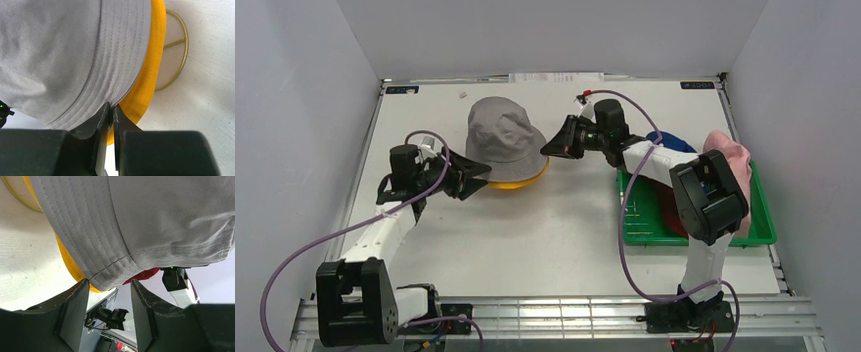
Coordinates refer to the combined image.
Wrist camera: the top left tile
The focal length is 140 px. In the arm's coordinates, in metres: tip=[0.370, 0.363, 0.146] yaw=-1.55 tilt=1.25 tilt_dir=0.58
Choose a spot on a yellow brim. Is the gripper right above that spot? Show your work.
Yellow brim: pixel (148, 77)
Where the gripper would land: (111, 106)
Gap right in the picture ≈ 0.025 m
Gap up in the picture ≈ 0.029 m
Picture right, in the arm's axes = (cos(yaw), sin(yaw)) = (cos(-1.55), sin(-1.55)) = (0.021, -1.000)
Picture up, in the arm's axes = (-sin(yaw), cos(yaw)) = (1.000, 0.021)
Move = gap right × picture right + gap up × picture up = 0.025 × (0.021, -1.000) + 0.029 × (1.000, 0.021) = (0.030, -0.024) m
Goal = tip + move = (0.370, 0.363) + (0.030, -0.024) = (0.400, 0.339) m
Length of the move = √(0.030² + (-0.024)²) = 0.038 m
Lined up (within 0.02 m)? 0.038 ≥ 0.02, so no
